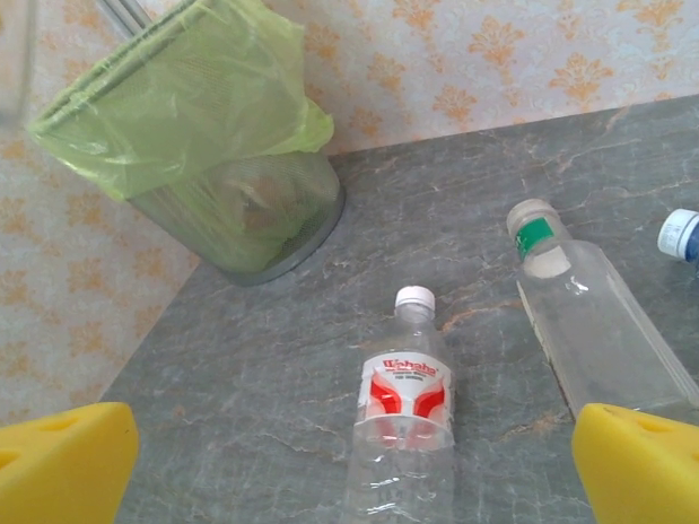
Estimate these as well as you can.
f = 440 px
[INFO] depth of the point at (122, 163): 41 cm
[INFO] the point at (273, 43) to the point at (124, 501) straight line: 47 cm
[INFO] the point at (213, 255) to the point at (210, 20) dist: 25 cm
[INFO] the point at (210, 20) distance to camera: 38 cm
